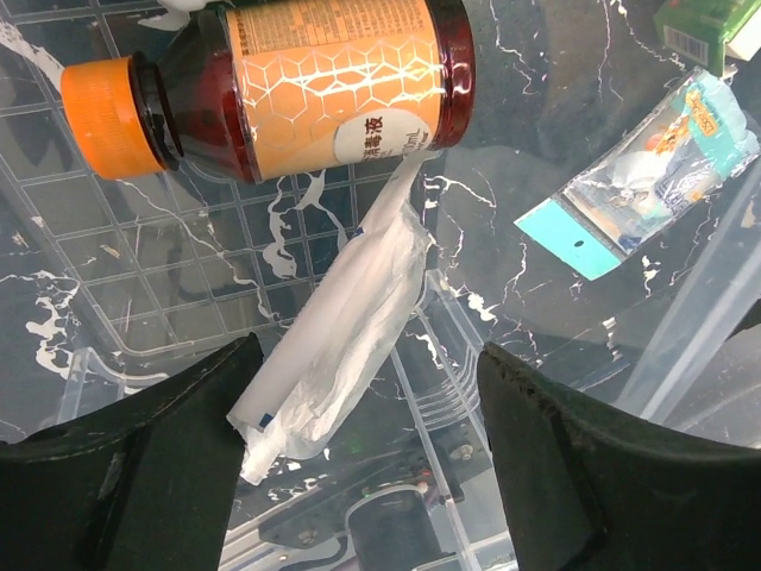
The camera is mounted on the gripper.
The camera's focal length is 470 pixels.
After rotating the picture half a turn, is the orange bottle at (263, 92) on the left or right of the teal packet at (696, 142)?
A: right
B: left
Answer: A
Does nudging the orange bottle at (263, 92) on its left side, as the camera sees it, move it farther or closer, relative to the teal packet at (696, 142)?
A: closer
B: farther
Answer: A
